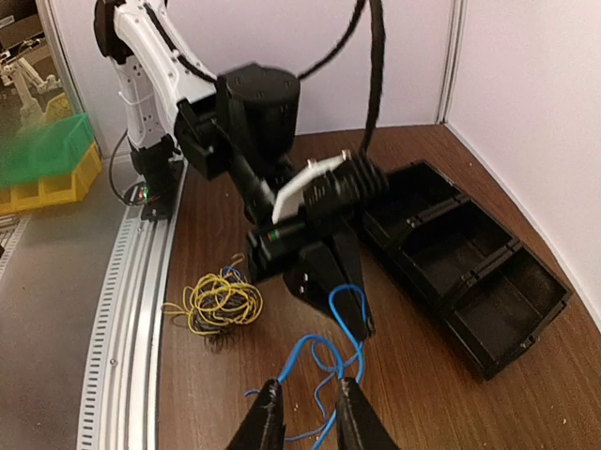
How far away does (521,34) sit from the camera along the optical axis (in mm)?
475

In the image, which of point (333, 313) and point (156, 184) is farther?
point (156, 184)

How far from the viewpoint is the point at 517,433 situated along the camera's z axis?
28.5 centimetres

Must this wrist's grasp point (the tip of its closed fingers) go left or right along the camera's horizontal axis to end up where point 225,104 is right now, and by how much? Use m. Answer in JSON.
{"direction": "left", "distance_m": 0.066}

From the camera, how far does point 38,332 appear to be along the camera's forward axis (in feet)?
1.32

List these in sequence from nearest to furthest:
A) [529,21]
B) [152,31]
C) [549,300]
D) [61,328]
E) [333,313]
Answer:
[333,313] → [152,31] → [549,300] → [61,328] → [529,21]

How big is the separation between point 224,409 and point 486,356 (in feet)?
1.11

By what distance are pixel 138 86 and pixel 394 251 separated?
0.47 m

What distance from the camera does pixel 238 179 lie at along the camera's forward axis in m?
0.28

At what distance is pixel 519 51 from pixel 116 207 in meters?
0.94

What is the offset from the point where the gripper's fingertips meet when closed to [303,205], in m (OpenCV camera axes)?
(-0.003, -0.067, 0.143)

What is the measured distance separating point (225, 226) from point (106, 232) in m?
0.26

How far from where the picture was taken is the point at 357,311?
21.7 cm

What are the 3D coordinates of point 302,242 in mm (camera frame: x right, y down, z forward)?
(-2, 13, 222)

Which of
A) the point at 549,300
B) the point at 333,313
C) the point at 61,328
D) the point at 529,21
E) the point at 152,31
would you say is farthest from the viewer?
the point at 529,21

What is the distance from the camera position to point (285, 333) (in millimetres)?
422

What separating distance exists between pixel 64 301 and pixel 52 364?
0.12 meters

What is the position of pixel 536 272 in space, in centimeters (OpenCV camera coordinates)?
(35.1, 7.5, 39.1)

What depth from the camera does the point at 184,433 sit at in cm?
31.9

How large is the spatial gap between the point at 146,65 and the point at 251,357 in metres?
0.39

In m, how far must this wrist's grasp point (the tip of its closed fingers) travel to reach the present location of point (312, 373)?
0.32

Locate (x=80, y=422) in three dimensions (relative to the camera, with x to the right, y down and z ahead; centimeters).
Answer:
(-31.6, 28.1, 30.8)

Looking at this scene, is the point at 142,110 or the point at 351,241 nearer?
the point at 351,241

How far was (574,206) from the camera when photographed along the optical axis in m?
0.45

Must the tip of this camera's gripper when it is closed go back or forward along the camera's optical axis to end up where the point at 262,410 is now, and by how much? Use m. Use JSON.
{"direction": "back", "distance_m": 0.020}

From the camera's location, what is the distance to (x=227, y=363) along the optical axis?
39.1 centimetres

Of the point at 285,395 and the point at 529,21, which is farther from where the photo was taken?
the point at 529,21
